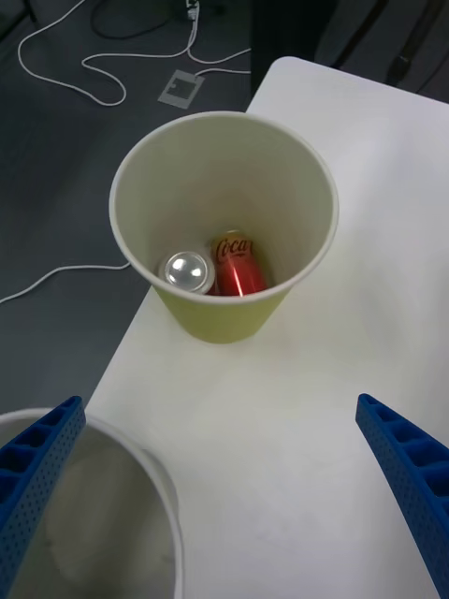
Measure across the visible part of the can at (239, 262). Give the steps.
Actual span ≈ 5.6 cm
Endpoints: (216, 270), (255, 257)
Span in the image = sqrt((255 - 216)^2 + (270 - 257)^2) = 41 px
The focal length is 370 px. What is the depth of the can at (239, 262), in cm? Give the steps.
Distance = focal length * actual span / span in the image = 370 * 5.6 / 41 = 50.5 cm
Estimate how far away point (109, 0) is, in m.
2.059
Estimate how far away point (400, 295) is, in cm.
56.1
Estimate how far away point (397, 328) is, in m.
0.540
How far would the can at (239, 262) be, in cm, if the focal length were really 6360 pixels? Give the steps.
Distance = focal length * actual span / span in the image = 6360 * 5.6 / 41 = 868.7 cm
